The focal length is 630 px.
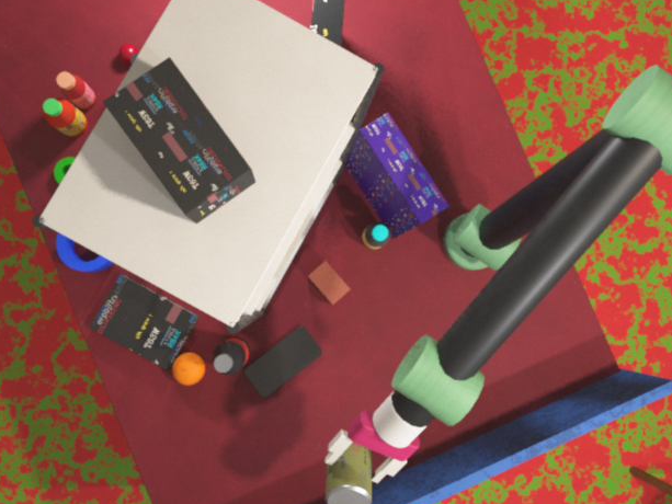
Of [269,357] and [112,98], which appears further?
[269,357]

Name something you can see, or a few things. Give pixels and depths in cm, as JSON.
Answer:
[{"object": "can", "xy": [350, 481], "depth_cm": 99.4}, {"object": "bottle", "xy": [77, 91], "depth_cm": 122.1}, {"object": "phone", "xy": [283, 362], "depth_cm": 129.5}]

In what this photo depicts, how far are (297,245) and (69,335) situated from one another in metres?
0.987

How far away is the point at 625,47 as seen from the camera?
2.106 meters

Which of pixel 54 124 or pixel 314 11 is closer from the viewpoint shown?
pixel 314 11

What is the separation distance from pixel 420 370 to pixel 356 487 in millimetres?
247

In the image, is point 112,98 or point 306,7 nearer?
point 112,98

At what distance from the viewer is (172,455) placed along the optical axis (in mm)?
1276

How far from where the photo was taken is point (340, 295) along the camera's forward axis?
126.8 cm

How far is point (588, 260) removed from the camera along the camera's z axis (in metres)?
2.048

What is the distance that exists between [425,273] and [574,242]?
1.828ft

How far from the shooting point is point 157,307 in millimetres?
1272

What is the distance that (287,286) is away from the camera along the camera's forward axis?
131.4cm

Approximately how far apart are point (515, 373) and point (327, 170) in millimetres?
708

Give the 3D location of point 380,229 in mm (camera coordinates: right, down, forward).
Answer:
(87, -44, 1229)

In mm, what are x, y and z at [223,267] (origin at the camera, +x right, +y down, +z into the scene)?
(-113, 16, 635)

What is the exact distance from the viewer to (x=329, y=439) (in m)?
1.299

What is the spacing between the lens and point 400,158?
105.4cm
